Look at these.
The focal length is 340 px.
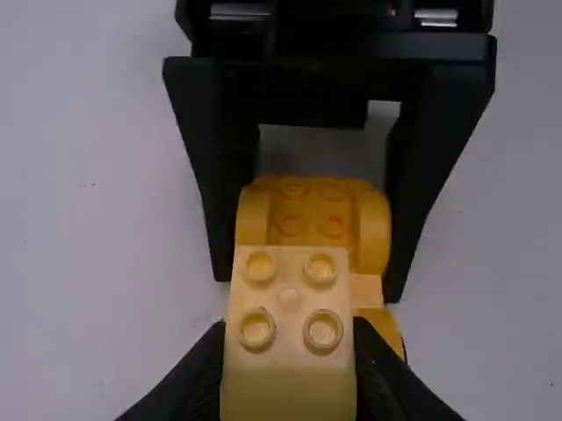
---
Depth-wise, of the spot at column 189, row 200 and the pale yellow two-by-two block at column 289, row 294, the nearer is the pale yellow two-by-two block at column 289, row 294.
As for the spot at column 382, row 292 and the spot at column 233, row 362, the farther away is the spot at column 382, row 292.
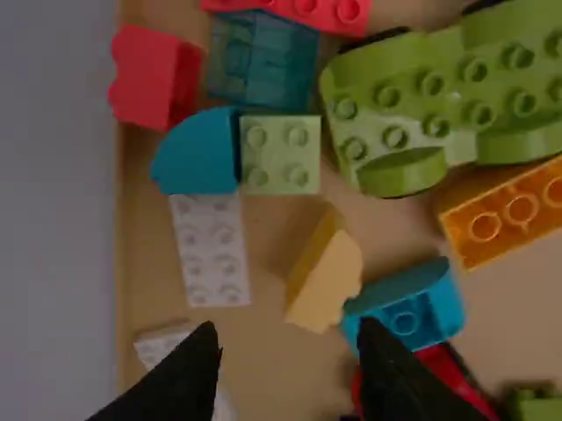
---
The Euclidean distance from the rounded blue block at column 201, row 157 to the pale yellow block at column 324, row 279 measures 0.071 m.
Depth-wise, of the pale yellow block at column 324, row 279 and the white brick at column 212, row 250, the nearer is the pale yellow block.
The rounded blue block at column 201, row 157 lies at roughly 0.130 m from the camera.
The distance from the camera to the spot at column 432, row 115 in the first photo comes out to 0.100 m.
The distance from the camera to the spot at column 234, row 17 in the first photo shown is 0.111 m.
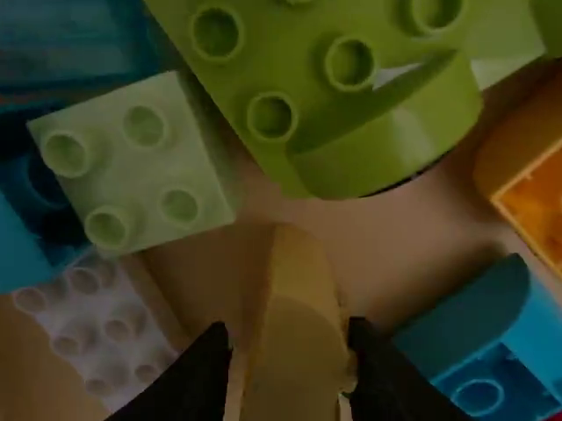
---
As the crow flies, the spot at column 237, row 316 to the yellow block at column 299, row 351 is 0.038 m.
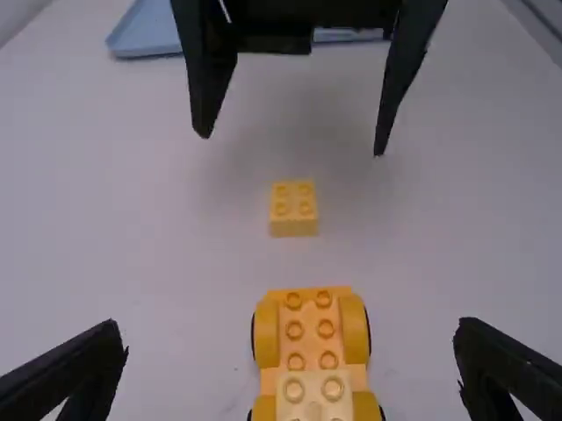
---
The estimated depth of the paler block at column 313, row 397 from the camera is 0.142 m.
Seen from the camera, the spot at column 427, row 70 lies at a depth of 0.350 m.
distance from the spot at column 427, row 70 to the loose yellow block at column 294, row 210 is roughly 0.235 m
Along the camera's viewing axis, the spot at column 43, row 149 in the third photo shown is 0.065 m out.
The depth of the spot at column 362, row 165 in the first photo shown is 0.172 m.
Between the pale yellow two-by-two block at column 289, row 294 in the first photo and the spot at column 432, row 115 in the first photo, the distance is 0.066 m.
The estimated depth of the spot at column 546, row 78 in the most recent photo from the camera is 0.326 m.
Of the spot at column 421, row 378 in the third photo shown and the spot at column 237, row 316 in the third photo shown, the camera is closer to the spot at column 421, row 378 in the third photo shown.
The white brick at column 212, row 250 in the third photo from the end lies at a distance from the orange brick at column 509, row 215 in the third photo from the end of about 0.134 m.
